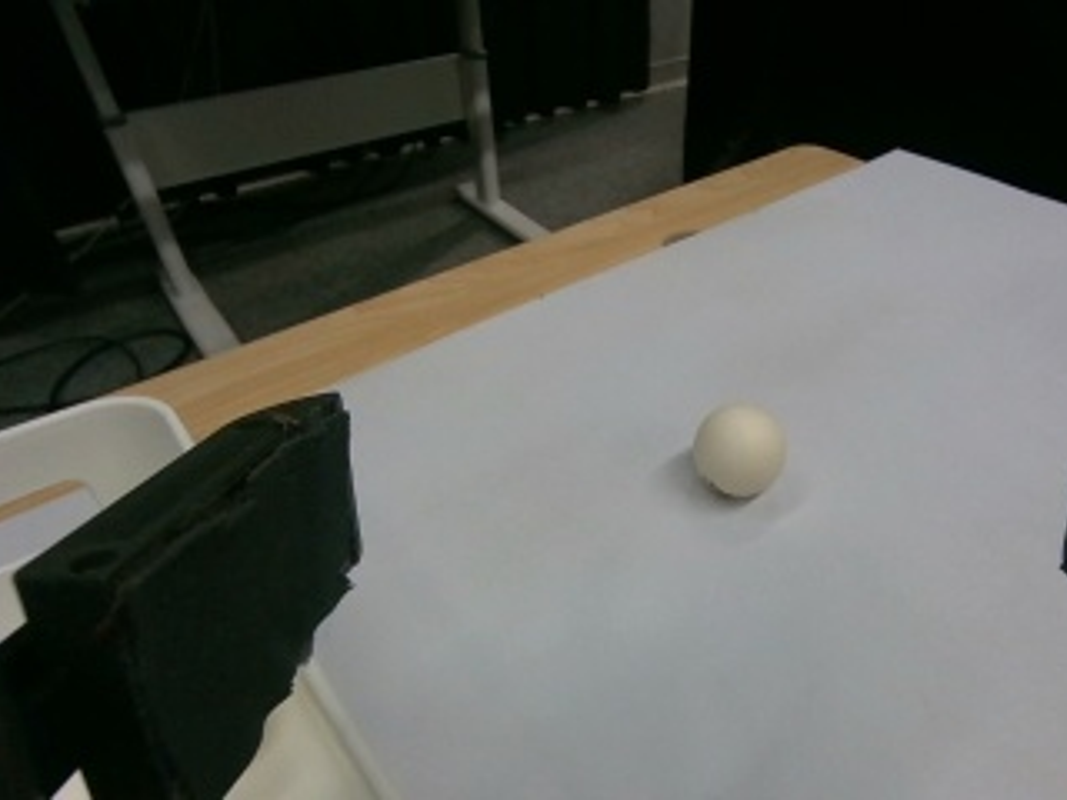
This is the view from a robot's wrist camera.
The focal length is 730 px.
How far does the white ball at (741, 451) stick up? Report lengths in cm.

3.7 centimeters

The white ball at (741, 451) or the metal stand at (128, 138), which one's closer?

the white ball

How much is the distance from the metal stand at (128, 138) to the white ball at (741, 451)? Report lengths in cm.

155.3 centimeters

